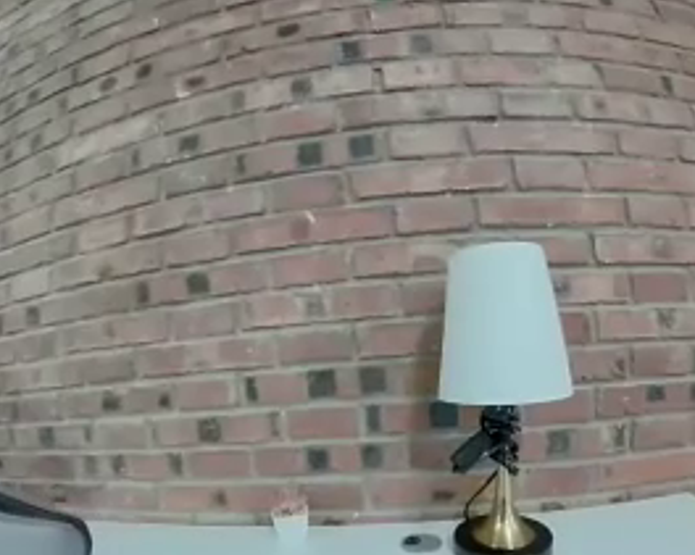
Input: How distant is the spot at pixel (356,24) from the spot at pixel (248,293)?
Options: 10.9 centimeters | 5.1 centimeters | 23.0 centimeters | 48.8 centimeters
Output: 48.8 centimeters
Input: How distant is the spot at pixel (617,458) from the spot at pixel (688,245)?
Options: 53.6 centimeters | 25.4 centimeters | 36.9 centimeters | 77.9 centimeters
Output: 36.9 centimeters
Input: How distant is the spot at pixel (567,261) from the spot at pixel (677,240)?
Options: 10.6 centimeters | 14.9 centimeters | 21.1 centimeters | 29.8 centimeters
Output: 21.1 centimeters
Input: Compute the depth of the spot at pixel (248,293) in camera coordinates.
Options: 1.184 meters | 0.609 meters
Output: 0.609 meters
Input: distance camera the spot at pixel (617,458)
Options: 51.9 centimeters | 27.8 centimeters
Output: 51.9 centimeters
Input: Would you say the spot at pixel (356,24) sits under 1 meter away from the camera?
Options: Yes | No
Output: Yes
